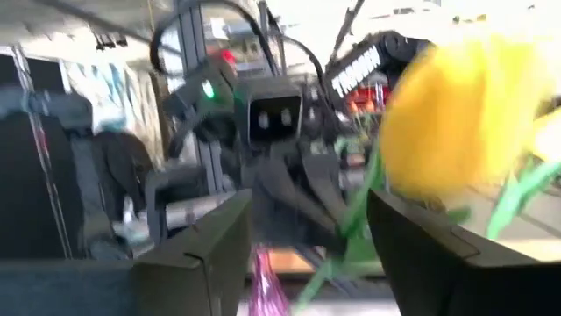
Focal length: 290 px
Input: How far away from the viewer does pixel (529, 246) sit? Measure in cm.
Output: 59.3 cm
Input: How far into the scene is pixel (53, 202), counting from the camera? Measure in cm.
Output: 211.4 cm
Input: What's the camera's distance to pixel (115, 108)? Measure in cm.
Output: 260.6 cm
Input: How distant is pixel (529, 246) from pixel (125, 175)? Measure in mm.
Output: 2182 mm
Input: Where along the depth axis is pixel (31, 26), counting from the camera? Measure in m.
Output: 3.360 m
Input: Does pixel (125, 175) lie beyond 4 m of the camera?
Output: no
